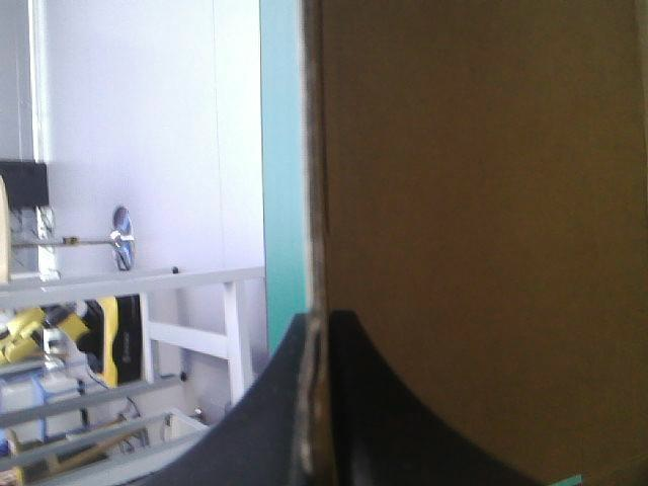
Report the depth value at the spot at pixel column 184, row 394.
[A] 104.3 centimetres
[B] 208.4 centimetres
B
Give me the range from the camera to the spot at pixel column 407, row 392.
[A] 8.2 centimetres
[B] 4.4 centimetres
A
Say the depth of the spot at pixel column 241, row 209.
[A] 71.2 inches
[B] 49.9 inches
A
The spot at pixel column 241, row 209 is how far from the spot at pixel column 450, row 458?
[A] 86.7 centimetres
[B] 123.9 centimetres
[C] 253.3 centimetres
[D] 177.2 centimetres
D
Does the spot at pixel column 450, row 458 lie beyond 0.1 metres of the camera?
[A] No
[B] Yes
A
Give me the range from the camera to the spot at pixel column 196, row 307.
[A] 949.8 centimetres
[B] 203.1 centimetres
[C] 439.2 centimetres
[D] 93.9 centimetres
B
